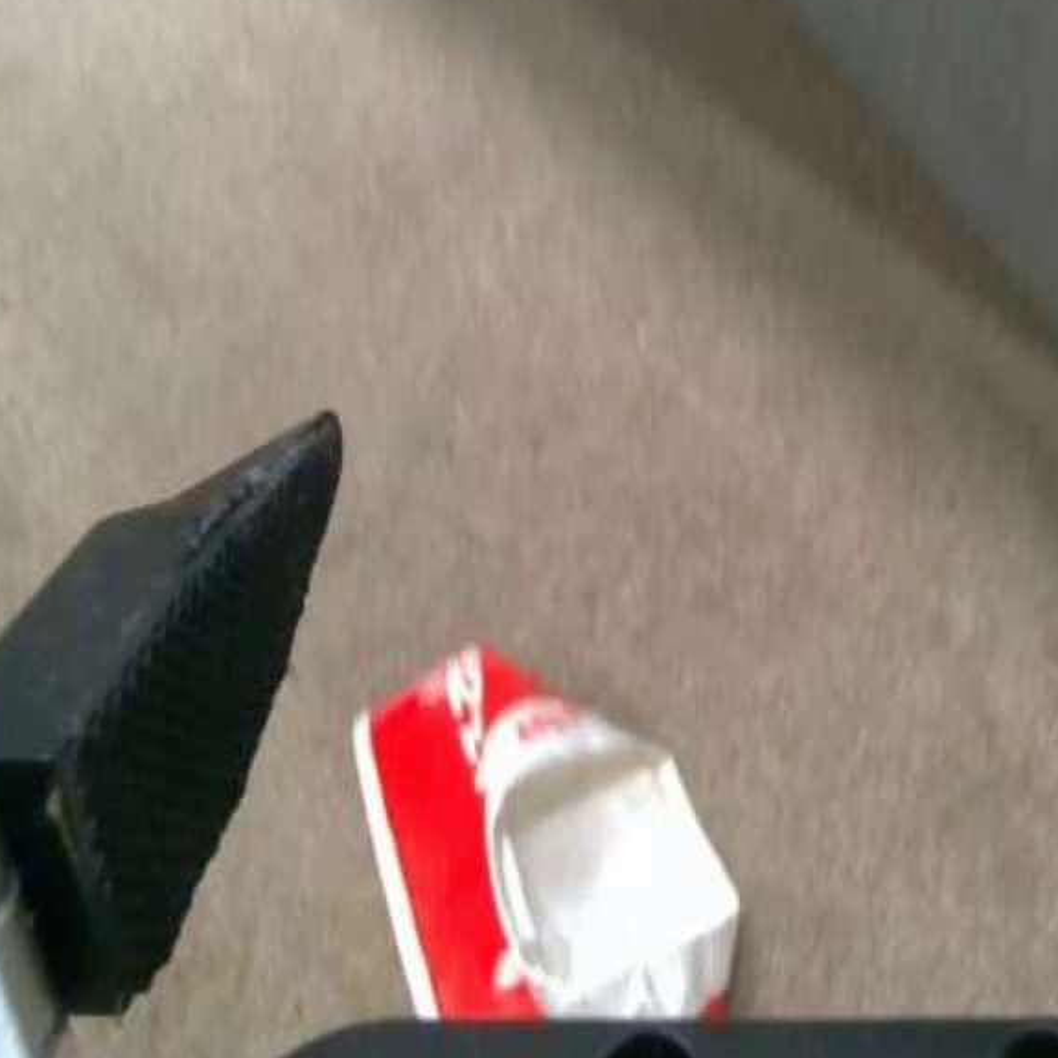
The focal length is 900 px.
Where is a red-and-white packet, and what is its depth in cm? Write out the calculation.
Position in the image: (556, 884)
Edge pixels: (369, 834), (701, 830)
Size in the image = √((701 - 369)² + (834 - 830)²) = 332 px
Physical size ≈ 11.0 cm
Depth = focal length · physical size / size in the image = 900 · 11.0 / 332 = 29.8 cm
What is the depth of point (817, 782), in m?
0.310
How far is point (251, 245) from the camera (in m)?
0.407
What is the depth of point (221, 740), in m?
0.089
